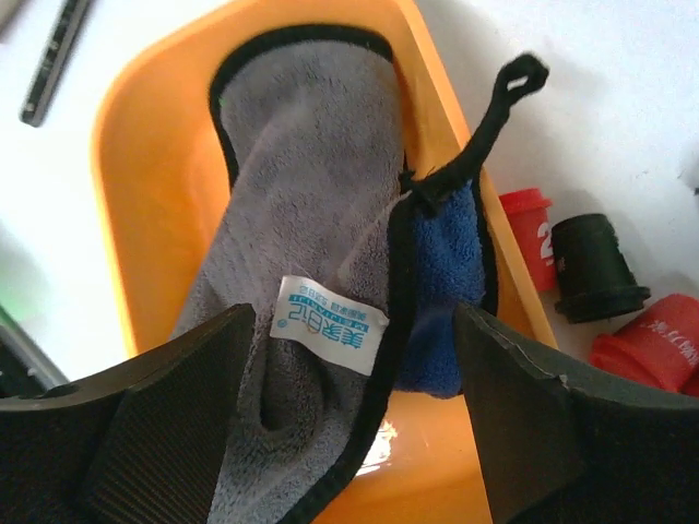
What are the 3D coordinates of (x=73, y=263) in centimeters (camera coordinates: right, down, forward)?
(-18.3, -0.1, 27.9)

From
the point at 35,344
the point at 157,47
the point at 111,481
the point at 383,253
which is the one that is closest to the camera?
the point at 111,481

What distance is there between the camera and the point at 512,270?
147 millimetres

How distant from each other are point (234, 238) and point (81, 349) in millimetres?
139

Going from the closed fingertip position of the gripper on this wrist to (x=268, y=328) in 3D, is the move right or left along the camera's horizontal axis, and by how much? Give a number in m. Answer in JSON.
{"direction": "left", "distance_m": 0.027}

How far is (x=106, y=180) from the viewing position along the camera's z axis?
0.208m

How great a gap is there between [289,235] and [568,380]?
6.01 inches

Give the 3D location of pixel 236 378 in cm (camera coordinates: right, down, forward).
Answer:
(-3.7, 3.6, 13.5)

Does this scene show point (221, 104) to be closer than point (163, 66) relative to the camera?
No

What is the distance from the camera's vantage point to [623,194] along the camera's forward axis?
0.657ft

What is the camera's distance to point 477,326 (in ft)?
0.398

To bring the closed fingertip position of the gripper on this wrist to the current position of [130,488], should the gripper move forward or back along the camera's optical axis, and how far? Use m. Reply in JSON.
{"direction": "back", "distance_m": 0.075}

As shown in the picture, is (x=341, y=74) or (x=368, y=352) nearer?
(x=368, y=352)

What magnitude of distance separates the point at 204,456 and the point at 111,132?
174 millimetres

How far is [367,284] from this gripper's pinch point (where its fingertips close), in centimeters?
1.6

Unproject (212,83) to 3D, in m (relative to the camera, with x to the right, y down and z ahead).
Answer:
(-0.073, -0.094, 0.222)

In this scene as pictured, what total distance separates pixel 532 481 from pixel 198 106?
23.1 centimetres

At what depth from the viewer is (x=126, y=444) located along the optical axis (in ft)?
0.237

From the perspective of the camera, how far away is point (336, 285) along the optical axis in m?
0.152

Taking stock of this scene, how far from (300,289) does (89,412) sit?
0.302ft

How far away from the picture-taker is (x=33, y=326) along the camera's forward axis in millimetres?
281

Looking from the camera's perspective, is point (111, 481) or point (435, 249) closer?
point (111, 481)

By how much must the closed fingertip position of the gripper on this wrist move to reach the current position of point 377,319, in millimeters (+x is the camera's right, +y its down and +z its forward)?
(14, 0, -6)

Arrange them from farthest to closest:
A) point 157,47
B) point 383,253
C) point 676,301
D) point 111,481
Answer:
point 157,47 > point 676,301 > point 383,253 > point 111,481

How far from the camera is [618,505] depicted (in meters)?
0.061

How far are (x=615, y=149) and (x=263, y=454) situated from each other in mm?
206

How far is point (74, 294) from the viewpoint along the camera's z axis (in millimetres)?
276
